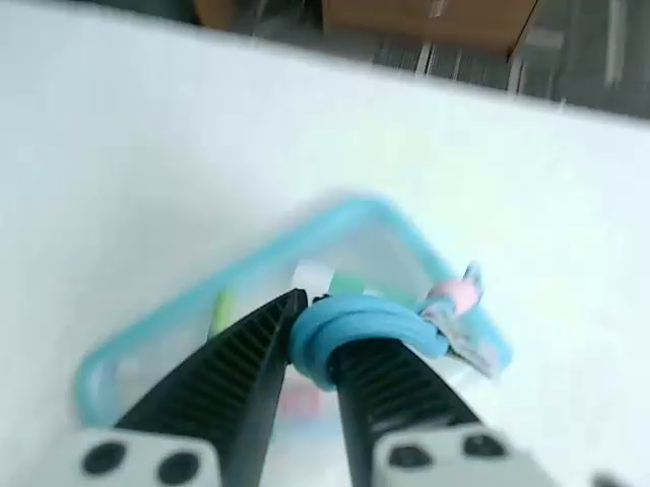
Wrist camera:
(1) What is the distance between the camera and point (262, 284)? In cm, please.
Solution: From the viewpoint of this photo, point (262, 284) is 28.6 cm away.
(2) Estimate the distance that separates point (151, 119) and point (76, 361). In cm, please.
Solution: The segment joining point (151, 119) and point (76, 361) has a length of 17.5 cm.
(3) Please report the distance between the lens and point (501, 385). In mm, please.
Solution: From the lens, point (501, 385) is about 260 mm away.
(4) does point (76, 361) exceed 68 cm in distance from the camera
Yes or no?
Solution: no
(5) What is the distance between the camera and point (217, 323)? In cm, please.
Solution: The range from the camera to point (217, 323) is 26.6 cm.
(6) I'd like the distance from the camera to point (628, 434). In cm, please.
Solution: From where the picture was taken, point (628, 434) is about 25.0 cm away.
